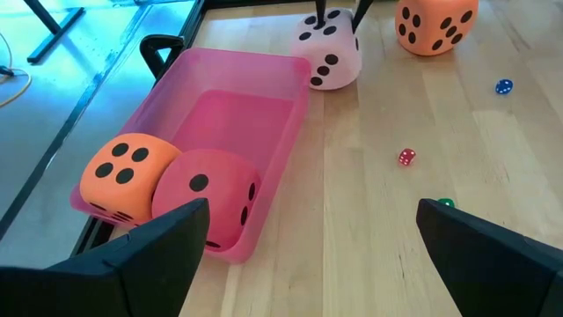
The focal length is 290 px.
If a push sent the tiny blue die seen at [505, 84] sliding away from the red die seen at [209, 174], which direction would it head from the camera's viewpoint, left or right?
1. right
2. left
1
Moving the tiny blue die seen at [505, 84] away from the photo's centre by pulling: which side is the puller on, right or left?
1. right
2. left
1
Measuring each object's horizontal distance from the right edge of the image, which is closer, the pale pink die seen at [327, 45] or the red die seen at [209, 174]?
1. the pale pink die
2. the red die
1
